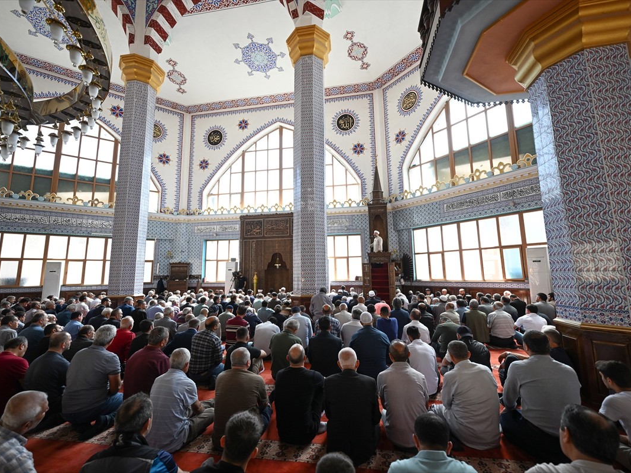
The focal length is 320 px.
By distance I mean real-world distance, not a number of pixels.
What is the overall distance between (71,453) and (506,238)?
7.86 m

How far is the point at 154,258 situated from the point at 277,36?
7739 millimetres

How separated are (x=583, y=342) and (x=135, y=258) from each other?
6.42 meters

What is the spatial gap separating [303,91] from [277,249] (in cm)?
563

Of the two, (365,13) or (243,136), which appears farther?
(243,136)

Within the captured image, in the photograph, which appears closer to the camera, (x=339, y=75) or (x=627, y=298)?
(x=627, y=298)

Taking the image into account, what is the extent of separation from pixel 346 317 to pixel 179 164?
961 cm

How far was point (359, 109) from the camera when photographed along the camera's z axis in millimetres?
10418

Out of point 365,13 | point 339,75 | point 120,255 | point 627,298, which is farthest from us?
point 339,75

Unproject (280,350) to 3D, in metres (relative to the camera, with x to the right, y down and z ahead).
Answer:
(-0.31, 1.03, 2.87)

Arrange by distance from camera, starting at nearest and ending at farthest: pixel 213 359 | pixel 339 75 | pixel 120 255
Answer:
pixel 213 359
pixel 120 255
pixel 339 75

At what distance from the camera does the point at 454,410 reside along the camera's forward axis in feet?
6.38

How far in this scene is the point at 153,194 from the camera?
10.7m

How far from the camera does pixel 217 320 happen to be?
302 centimetres

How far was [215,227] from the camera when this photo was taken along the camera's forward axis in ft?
36.2

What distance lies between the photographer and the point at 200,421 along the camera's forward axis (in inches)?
85.6

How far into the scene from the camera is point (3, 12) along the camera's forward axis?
7430 millimetres

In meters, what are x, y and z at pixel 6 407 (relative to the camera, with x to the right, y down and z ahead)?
(-1.20, 0.67, 1.25)

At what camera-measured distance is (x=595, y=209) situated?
8.24 feet

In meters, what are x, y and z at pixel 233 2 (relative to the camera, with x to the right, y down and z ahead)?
(-1.94, -5.53, 7.55)

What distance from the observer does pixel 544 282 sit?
20.3 ft

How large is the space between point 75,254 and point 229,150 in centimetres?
563

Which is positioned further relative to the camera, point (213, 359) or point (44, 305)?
point (44, 305)
